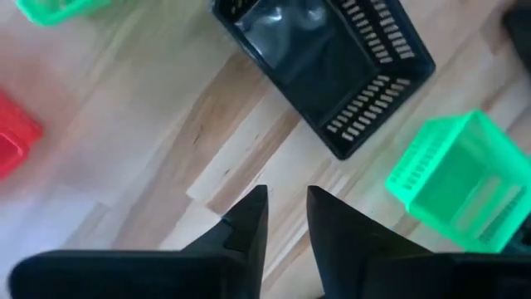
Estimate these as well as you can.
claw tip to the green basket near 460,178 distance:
0.314 m.
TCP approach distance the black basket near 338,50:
0.176 m.
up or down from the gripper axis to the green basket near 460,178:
Down.
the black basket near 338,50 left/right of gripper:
Right.
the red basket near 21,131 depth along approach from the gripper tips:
0.075 m.
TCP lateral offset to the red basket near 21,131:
0.176 m left.
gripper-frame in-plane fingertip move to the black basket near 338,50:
0.056 m right / 0.059 m up.
